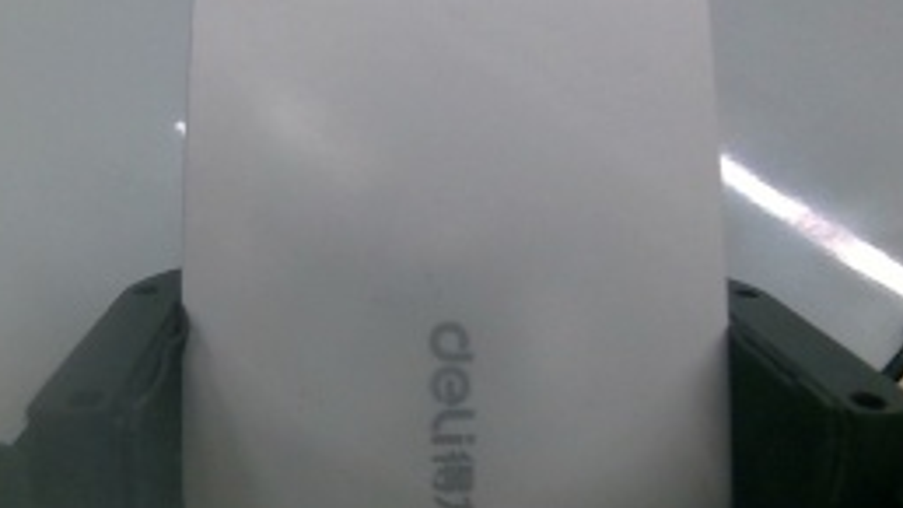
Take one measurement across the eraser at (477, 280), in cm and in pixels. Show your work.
Physical span: about 5.9 cm
Endpoints: (183, 280), (722, 280)
Span in pixels = 722 - 183 = 539 px
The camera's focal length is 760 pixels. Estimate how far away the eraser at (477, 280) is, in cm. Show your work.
Distance = focal length * physical span / span in pixels = 760 * 5.9 / 539 = 8.3 cm
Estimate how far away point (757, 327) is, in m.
0.082
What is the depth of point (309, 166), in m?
0.084
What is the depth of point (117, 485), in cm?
7.0
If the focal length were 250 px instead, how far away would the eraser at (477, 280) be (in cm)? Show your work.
Distance = focal length * physical span / span in pixels = 250 * 5.9 / 539 = 2.7 cm
